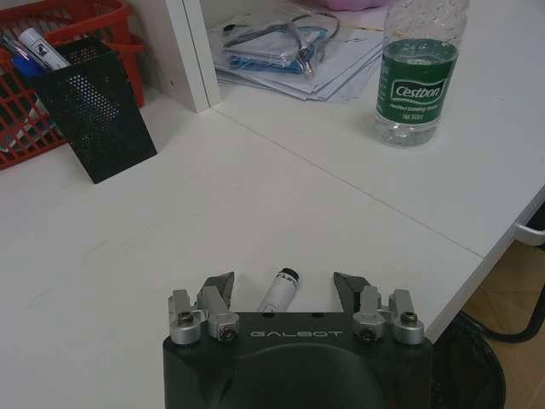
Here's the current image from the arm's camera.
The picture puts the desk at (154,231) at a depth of 11 inches.
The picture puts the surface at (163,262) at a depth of 10 inches.
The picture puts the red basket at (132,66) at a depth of 16 inches.
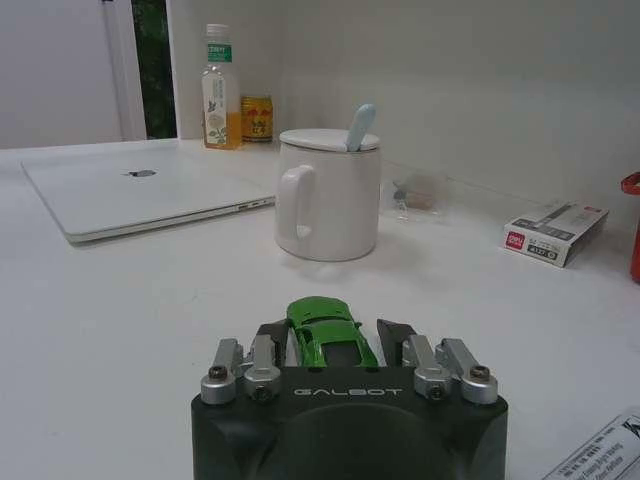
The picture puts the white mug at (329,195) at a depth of 12 inches.
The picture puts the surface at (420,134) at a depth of 25 inches.
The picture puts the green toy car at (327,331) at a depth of 8 inches.
